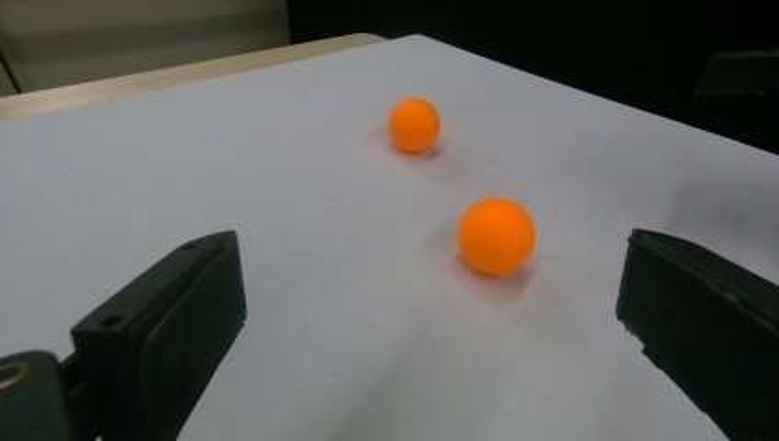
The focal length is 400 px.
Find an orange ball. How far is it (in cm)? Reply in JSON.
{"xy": [496, 234], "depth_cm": 19.4}
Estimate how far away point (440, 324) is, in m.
0.189
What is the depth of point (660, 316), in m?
0.073
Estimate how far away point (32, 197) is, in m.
0.226
